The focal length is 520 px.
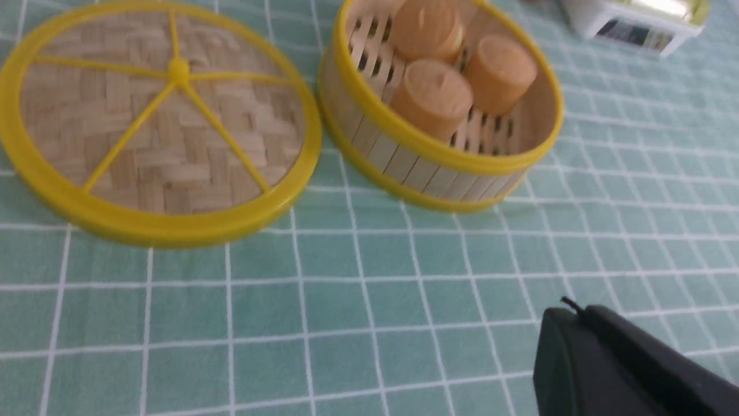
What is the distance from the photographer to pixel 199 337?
1.071ft

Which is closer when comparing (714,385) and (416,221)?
(714,385)

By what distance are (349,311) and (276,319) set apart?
53 millimetres

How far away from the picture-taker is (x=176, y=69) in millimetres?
370

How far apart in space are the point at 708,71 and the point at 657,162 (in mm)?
339

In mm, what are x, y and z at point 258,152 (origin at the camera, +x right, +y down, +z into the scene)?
(-85, -46, 388)

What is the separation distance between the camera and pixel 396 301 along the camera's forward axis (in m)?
0.394

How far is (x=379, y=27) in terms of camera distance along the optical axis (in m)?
0.512

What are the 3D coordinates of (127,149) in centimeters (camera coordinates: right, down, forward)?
(-16.2, -4.3, 34.6)

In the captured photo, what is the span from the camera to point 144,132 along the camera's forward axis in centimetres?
35.4

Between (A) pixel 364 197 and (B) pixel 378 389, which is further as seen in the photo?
(A) pixel 364 197

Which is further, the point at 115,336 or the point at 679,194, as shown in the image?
the point at 679,194

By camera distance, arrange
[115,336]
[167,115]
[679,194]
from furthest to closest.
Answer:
[679,194] > [167,115] > [115,336]

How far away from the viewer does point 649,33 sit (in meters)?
0.758

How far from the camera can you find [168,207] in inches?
13.55

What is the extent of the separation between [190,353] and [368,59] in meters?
0.302

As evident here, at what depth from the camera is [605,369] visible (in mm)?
91

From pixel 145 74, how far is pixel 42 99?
0.067m

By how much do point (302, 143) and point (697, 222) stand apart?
1.567 feet

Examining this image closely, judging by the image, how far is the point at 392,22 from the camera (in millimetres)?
523

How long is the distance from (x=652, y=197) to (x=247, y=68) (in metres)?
0.469

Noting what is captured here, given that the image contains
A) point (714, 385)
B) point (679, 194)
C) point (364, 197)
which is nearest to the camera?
point (714, 385)

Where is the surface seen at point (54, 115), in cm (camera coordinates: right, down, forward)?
(-20.9, -6.5, 34.5)
